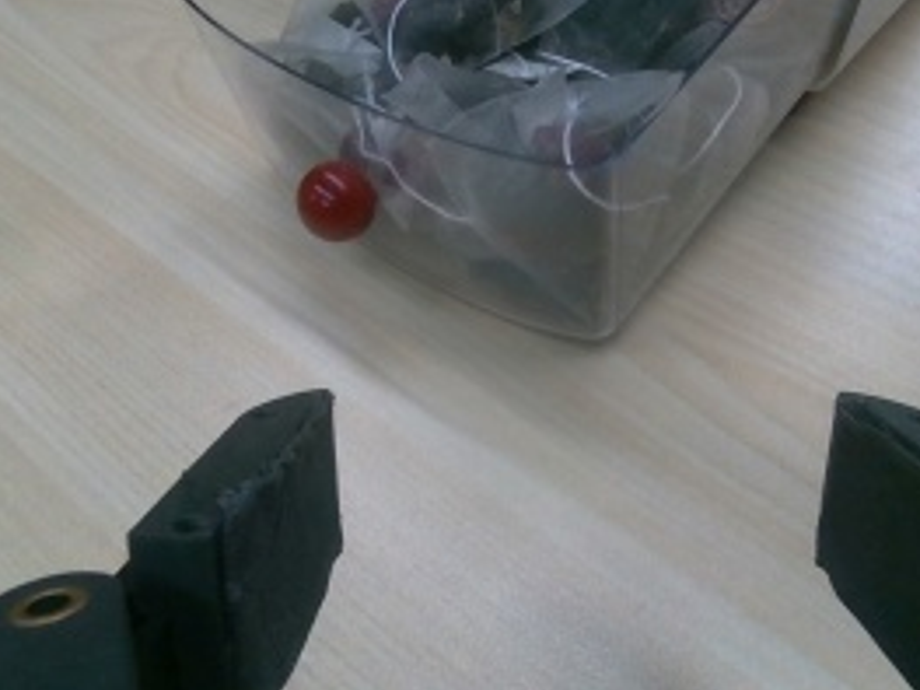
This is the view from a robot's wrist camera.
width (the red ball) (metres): 0.016
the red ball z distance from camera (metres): 0.162
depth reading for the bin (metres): 0.143
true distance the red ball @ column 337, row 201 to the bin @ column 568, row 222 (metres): 0.052
